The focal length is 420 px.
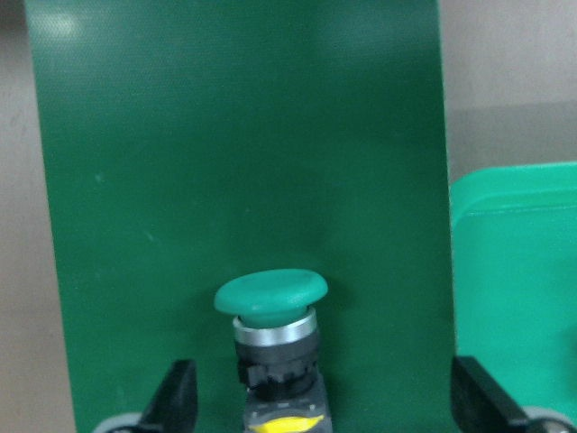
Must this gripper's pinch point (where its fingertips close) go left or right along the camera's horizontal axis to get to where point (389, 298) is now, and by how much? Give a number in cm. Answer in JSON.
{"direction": "right", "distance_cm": 2.5}

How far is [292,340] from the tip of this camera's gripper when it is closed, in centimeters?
3.9

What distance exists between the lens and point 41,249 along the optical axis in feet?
0.731

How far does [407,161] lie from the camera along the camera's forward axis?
0.503ft

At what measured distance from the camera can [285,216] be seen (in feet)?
0.502

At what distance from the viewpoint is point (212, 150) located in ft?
0.493

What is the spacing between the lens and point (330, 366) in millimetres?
158

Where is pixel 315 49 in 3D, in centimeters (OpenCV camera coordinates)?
(0.8, -5.9, 14.9)

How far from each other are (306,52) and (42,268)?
0.181 metres

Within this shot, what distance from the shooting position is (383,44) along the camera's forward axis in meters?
0.150

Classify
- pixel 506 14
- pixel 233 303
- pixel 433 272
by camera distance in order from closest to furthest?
pixel 233 303
pixel 433 272
pixel 506 14

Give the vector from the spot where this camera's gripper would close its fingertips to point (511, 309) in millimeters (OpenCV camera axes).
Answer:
(111, -6, 74)

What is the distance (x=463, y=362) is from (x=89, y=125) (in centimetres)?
15.2

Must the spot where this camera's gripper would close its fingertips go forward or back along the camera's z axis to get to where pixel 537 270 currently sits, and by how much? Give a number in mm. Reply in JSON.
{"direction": "forward", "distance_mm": 72}

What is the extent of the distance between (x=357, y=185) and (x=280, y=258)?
0.039 m

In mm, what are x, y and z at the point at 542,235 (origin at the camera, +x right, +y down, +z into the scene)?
(138, 12, 231)

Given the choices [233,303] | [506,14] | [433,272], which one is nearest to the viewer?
[233,303]

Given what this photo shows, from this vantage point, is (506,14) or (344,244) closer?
(344,244)

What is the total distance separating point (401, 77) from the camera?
151mm

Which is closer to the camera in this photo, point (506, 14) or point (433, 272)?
point (433, 272)

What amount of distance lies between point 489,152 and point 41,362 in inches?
10.69

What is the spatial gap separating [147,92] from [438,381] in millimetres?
152

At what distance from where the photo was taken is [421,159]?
15.3 centimetres

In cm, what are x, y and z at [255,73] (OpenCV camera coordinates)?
(-1.4, -5.0, 14.9)

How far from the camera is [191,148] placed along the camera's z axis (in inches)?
5.90

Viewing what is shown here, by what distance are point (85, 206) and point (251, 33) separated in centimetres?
8.6

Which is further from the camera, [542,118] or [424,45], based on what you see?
[542,118]
